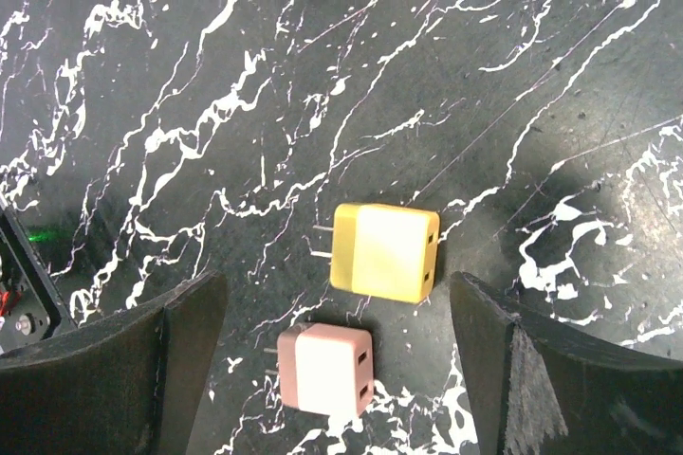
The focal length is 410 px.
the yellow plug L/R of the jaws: right
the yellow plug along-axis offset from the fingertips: 1.3 inches
